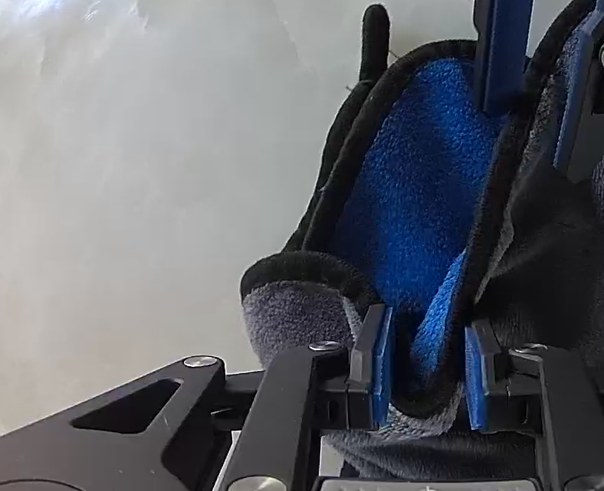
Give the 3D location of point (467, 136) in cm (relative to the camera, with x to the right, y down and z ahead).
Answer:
(5.1, -3.4, 17.1)

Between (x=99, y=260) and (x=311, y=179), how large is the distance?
118 mm

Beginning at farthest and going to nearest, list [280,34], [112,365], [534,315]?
[112,365]
[280,34]
[534,315]

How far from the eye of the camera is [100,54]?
0.270m

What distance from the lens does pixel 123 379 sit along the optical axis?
26.3 centimetres

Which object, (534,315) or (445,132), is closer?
(534,315)

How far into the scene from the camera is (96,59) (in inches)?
10.66

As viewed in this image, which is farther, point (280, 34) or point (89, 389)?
point (89, 389)

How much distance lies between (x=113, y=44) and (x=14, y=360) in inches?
7.16

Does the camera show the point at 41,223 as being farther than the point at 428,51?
Yes

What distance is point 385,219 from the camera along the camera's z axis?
0.568 ft

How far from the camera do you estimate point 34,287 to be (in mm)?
289

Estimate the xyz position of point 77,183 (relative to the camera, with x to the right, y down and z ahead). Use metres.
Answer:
(-0.115, -0.028, 0.274)

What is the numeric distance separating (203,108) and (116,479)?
19.8 centimetres

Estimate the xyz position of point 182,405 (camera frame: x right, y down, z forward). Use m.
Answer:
(-0.019, 0.025, 0.086)

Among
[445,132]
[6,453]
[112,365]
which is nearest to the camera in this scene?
[6,453]

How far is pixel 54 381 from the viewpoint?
28.4 centimetres

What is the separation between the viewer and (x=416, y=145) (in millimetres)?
174

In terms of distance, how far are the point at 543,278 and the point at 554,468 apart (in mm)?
92

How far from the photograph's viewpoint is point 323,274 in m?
0.149

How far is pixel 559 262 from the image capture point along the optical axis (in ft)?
0.483

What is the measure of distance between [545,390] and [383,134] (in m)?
0.109

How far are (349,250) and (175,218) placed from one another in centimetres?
10.2
